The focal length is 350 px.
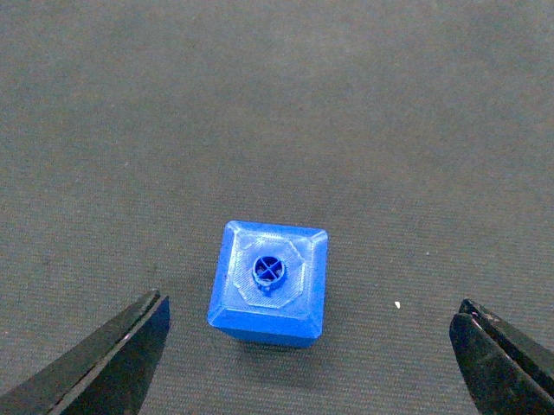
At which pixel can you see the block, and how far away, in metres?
(270, 284), 0.133 metres

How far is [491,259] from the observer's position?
0.216 metres

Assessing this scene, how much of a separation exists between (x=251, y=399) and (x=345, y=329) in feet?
0.206

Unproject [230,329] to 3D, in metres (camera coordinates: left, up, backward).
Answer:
(0.022, -0.047, -0.144)

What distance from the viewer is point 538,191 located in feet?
0.776

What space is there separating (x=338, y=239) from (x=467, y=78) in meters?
0.187

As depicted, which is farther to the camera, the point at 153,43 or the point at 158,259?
the point at 153,43

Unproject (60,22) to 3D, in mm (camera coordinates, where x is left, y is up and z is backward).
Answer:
(206, 180, -321)

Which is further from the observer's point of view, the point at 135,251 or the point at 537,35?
the point at 537,35

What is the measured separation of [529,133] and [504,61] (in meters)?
0.078

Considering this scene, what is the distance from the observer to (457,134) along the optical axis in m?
0.260

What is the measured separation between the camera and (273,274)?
0.457 ft

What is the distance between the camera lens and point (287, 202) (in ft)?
0.770

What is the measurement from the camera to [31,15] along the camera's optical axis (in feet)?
1.072

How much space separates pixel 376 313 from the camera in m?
0.202

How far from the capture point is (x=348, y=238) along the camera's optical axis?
223 millimetres

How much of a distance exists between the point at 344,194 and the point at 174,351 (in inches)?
5.61

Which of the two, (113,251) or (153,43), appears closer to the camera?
(113,251)
